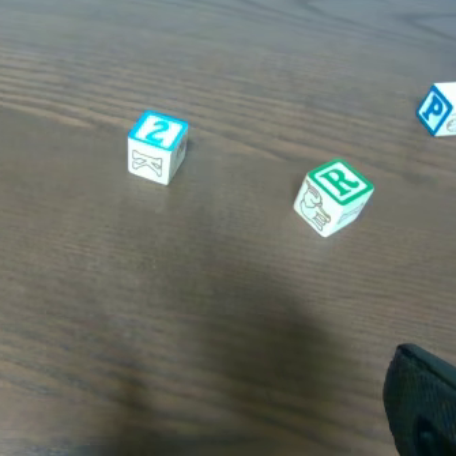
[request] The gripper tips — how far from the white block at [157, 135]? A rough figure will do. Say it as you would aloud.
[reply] Seven inches
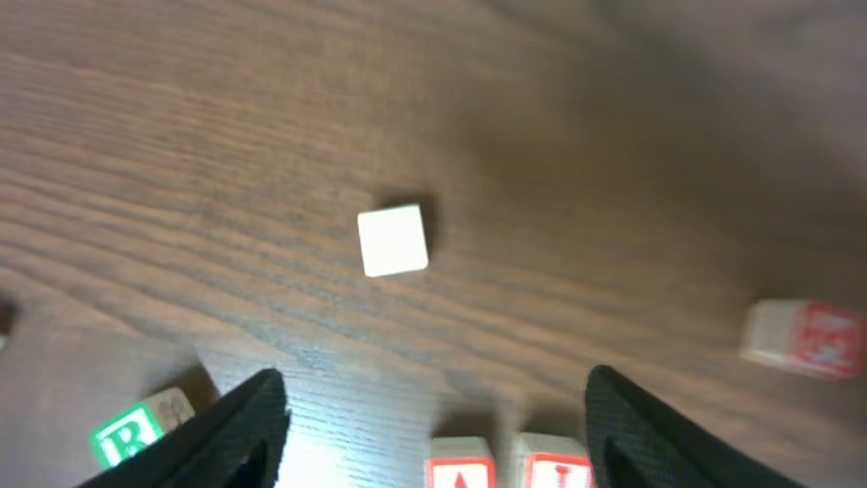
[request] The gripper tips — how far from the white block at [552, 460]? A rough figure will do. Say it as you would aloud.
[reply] Five inches
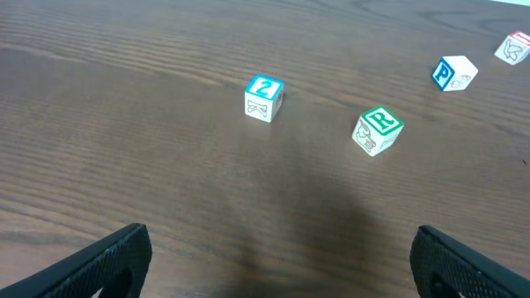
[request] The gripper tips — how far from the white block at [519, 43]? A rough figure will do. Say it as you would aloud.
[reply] Eighteen inches
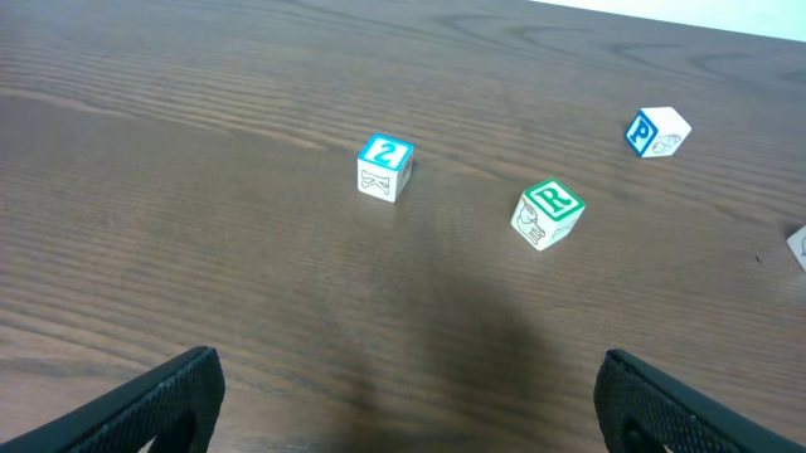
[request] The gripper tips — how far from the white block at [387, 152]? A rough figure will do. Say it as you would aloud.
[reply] Seven inches
